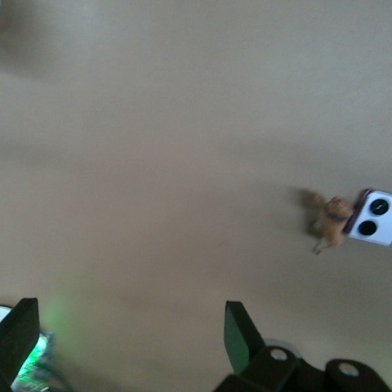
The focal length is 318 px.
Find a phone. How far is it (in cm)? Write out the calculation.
Pixel: (380, 217)
Edges: (372, 242), (384, 192)
Apparent span = √((384 − 372)² + (242 − 192)²) = 51 px
Physical span ≈ 8.5 cm
Depth = focal length × physical span ÷ apparent span = 318 × 8.5 ÷ 51 = 53.0 cm
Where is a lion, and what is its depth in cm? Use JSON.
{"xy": [329, 223], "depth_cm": 48.6}
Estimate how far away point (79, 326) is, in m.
0.67
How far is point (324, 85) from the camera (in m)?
0.46
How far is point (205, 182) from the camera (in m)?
0.53
